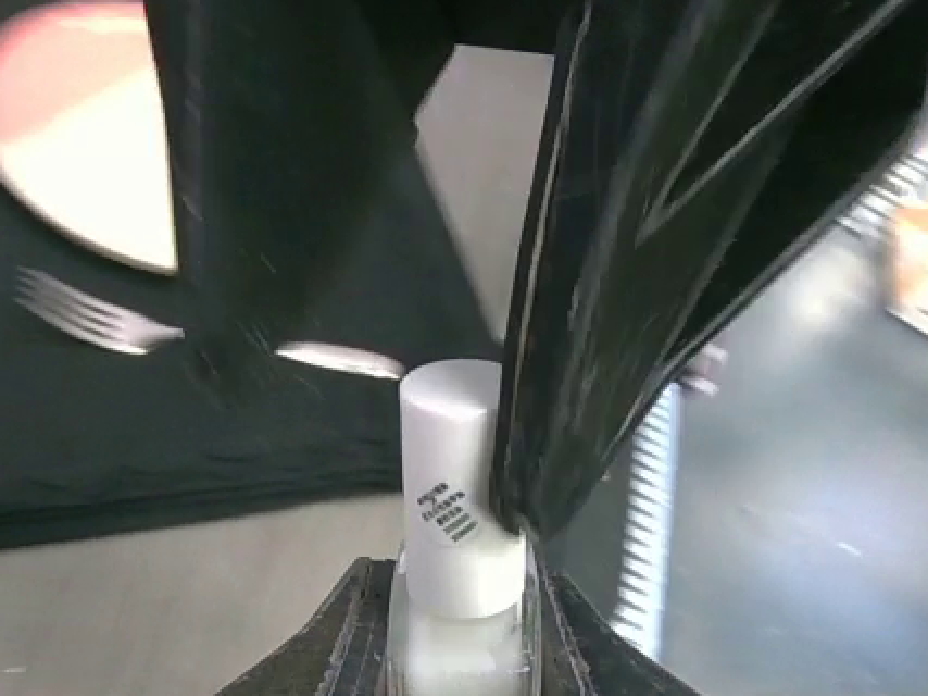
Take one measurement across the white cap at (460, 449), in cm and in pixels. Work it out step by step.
Real size ≈ 3.2 cm
Edges: (457, 359), (467, 616)
Size in the image = √((467 − 457)² + (616 − 359)²) = 257 px
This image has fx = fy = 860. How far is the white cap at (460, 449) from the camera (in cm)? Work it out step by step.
Depth = focal length × real size / size in the image = 860 × 3.2 / 257 = 10.7 cm
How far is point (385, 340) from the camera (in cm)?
50.1
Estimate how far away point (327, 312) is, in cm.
49.5
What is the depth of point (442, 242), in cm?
55.0
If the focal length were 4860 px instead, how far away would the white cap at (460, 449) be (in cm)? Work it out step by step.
Depth = focal length × real size / size in the image = 4860 × 3.2 / 257 = 60.5 cm
